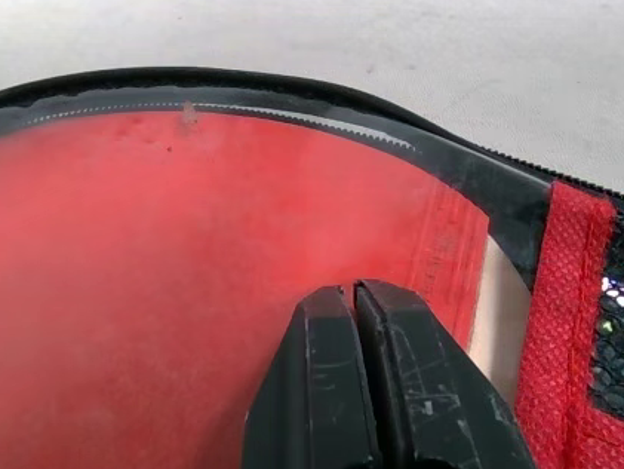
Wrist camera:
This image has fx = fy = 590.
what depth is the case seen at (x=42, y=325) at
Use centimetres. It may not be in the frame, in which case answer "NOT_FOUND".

10.8 centimetres

